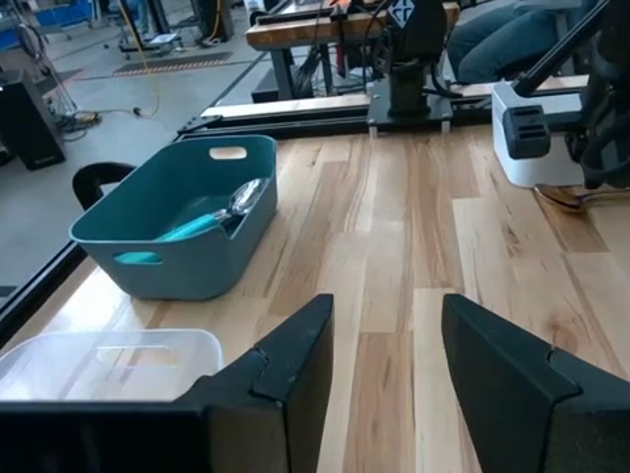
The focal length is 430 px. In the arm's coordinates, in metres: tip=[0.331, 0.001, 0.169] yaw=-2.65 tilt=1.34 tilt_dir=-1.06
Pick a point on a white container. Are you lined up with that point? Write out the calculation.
White container: at (143, 365)
Spot straight below the gripper: below the picture
Gap right in the picture ≈ -0.201 m
Gap up in the picture ≈ 0.148 m
Picture right, in the arm's axes = (cos(yaw), sin(yaw)) = (cos(-2.65), sin(-2.65)) = (-0.882, -0.472)
Picture up, in the arm's axes = (-sin(yaw), cos(yaw)) = (0.472, -0.882)
Move = gap right * picture right + gap up * picture up = -0.201 * (-0.882, -0.472) + 0.148 * (0.472, -0.882) = (0.247, -0.036) m
Target = tip + move = (0.331, 0.001) + (0.247, -0.036) = (0.578, -0.035) m
Distance to move = sqrt(0.247^2 + (-0.036)^2) = 0.250 m
Lined up (within 0.02 m)? 0.250 >= 0.02, so no
